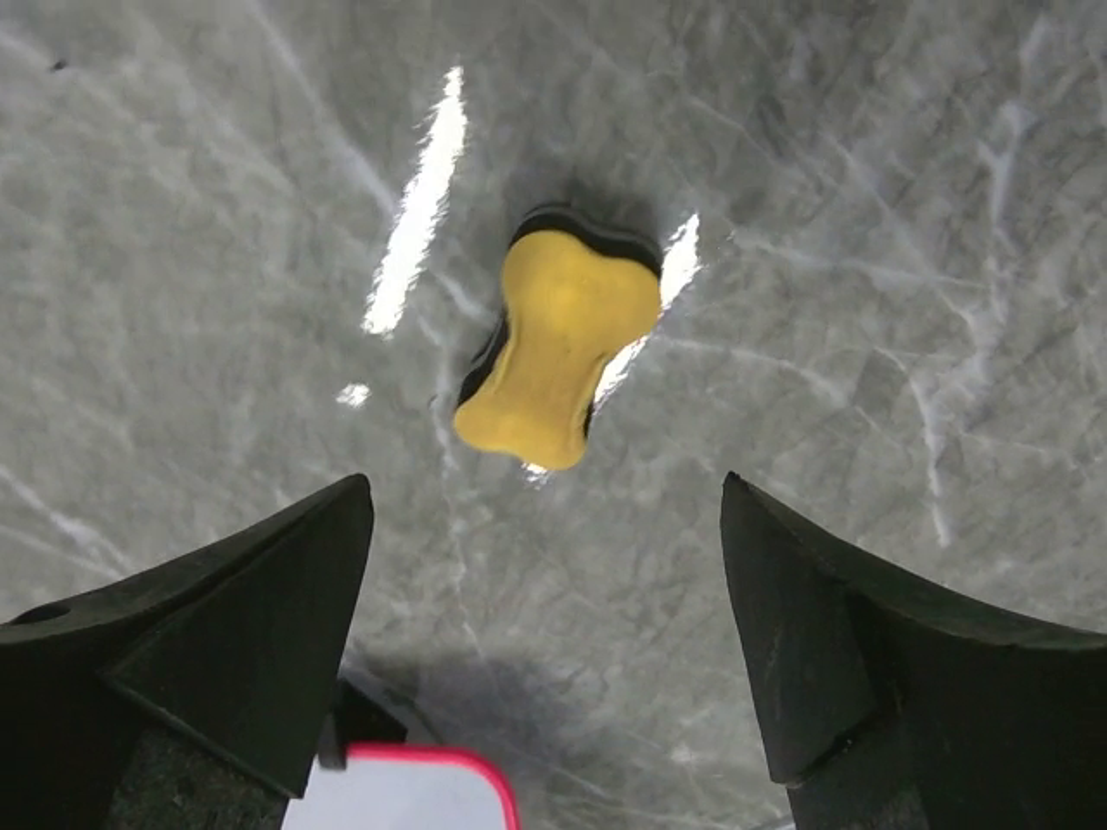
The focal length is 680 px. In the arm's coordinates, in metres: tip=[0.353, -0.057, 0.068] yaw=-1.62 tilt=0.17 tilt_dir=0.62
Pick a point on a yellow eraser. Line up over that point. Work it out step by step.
Yellow eraser: at (582, 289)
Where the gripper would land: (563, 382)
Error right in the picture ≈ 0.005 m
Error up in the picture ≈ 0.028 m
Picture right, in the arm's axes = (cos(yaw), sin(yaw)) = (cos(-1.62), sin(-1.62)) = (-0.049, -0.999)
Picture up, in the arm's axes = (-sin(yaw), cos(yaw)) = (0.999, -0.049)
Move = error right × picture right + error up × picture up = 0.005 × (-0.049, -0.999) + 0.028 × (0.999, -0.049) = (0.028, -0.006) m
Target = tip + move = (0.353, -0.057) + (0.028, -0.006) = (0.381, -0.063) m
Length of the move = √(0.028² + (-0.006)²) = 0.029 m
Lined up to begin with (within 0.02 m)? 0.029 ≥ 0.02, so no
